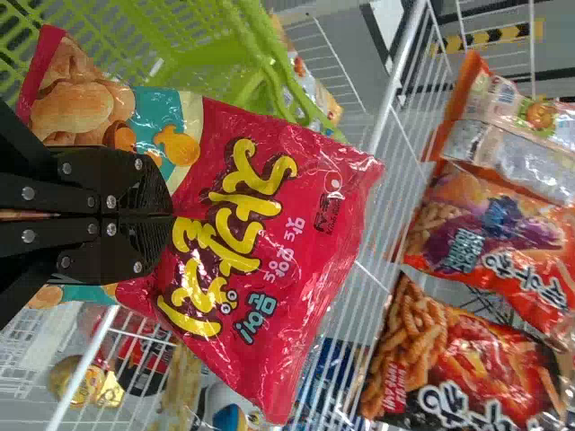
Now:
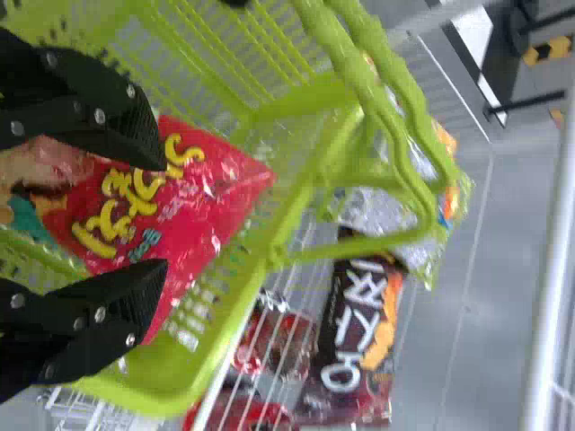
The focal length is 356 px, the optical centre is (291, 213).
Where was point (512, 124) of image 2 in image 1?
[409, 106]
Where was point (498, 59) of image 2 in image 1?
hidden
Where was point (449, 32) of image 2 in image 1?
[365, 11]
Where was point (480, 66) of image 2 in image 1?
[388, 49]
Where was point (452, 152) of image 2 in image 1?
[338, 118]
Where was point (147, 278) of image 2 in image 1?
on the gripper
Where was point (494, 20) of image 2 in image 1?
[405, 7]
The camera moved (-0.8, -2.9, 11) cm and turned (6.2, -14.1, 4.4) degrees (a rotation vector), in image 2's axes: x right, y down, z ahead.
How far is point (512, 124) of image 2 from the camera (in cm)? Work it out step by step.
Match in image 1: (409, 106)
Lens distortion: small
Without the rotation = (409, 106) rotated by (-6.2, 14.1, -4.4) degrees = (503, 124)
Parallax in x = 503 - 512 = -9 px, too small to triangulate
Depth by eye ≈ 252.6 cm
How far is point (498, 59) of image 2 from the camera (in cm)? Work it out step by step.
Match in image 1: hidden, so can't triangulate
Depth by eye ≈ 239.0 cm
